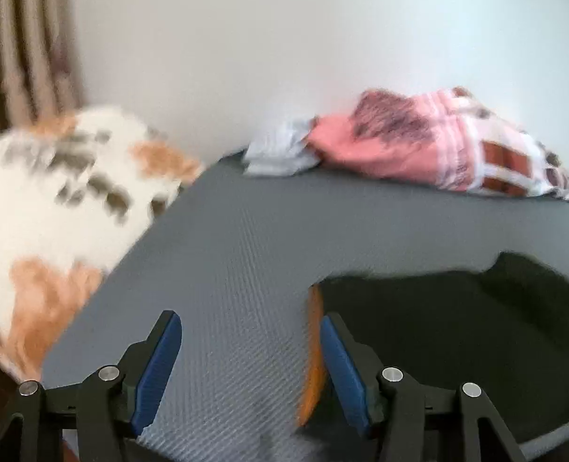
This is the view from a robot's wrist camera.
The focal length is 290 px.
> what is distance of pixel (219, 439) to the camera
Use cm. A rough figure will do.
18
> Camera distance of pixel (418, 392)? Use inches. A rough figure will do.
3
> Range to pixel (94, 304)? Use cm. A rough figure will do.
29
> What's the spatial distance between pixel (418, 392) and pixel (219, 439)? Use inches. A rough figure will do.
7
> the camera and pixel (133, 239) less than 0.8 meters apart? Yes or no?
Yes
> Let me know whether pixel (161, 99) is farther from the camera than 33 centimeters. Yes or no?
Yes
